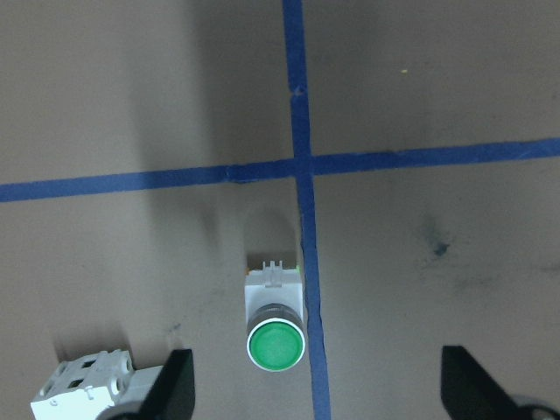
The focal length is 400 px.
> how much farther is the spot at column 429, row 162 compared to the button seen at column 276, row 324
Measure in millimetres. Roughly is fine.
approximately 49 mm
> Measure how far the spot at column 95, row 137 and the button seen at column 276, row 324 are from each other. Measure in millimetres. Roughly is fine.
approximately 137 mm
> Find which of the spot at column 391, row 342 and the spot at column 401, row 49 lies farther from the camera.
the spot at column 391, row 342
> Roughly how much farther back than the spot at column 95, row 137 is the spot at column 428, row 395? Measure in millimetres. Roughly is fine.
approximately 50 mm
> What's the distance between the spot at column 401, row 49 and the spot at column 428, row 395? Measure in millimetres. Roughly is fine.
approximately 216 mm
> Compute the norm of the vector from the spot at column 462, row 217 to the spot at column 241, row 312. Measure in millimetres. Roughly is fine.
approximately 143 mm
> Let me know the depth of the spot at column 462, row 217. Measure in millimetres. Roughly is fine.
approximately 238 mm
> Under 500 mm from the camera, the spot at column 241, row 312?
yes
